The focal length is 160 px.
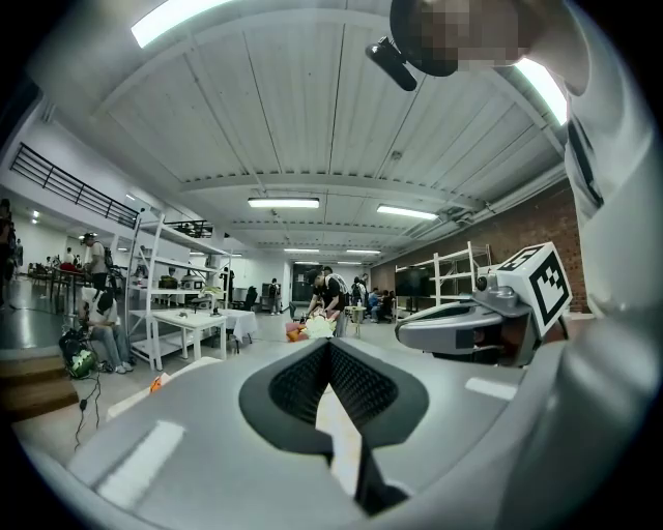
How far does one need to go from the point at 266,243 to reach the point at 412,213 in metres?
4.686

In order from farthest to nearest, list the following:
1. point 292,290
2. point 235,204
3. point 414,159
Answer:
point 292,290, point 235,204, point 414,159

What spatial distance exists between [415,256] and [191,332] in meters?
6.506

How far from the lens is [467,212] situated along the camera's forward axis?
265.1 cm

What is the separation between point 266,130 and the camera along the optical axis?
1477 millimetres

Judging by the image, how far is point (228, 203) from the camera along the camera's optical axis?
3101mm

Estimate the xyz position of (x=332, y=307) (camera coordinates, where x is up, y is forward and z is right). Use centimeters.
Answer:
(-73.0, 243.2, 6.8)

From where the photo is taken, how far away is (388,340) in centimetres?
355.6

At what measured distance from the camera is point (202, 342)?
2.447m

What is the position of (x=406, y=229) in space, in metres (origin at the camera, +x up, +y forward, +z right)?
(0.997, 4.347, 2.368)

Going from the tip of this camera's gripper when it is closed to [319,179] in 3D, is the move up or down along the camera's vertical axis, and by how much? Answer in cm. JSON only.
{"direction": "up", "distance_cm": 134.6}

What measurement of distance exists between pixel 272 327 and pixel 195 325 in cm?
318.4

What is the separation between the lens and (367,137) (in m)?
1.591

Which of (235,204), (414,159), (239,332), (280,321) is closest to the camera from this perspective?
(414,159)

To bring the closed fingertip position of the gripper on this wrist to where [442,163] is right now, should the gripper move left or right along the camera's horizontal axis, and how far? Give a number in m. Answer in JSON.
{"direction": "right", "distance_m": 1.718}

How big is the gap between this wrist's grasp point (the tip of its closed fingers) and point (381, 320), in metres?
6.234

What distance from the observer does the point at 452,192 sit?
242.4cm

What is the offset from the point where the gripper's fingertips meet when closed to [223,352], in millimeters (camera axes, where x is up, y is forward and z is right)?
(-1183, 1618, -1434)

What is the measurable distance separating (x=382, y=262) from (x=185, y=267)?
18.267 ft

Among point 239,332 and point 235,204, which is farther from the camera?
point 235,204

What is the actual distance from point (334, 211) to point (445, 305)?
144.64 inches

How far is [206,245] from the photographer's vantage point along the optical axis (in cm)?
249.4

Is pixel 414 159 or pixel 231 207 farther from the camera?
pixel 231 207

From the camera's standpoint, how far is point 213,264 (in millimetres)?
3339

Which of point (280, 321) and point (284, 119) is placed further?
point (280, 321)

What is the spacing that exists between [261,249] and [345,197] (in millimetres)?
3894

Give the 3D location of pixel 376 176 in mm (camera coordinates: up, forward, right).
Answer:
(1416, 2319, 803)
